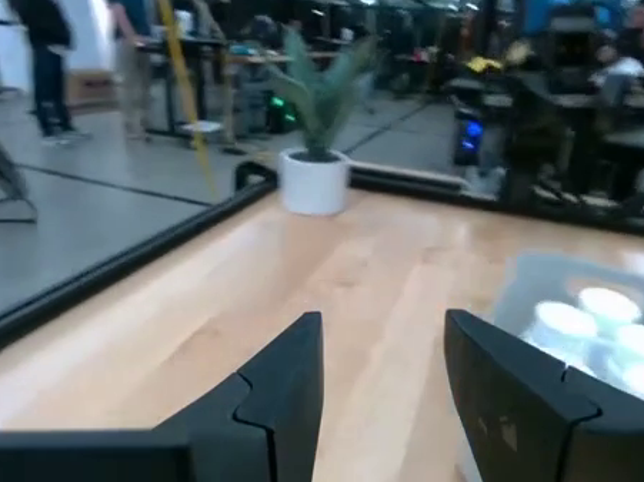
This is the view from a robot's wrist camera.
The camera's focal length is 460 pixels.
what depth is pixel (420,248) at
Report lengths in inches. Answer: Approximately 22.5 inches.
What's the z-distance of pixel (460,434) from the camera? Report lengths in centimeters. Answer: Its depth is about 29.9 centimeters.
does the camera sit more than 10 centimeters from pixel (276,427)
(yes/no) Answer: no
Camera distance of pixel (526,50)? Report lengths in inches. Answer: Maybe 23.1 inches.
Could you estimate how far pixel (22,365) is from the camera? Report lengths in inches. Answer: The camera is 13.4 inches from pixel (22,365).
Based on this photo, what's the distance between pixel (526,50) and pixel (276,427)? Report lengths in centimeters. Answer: It comes to 65.2 centimeters.
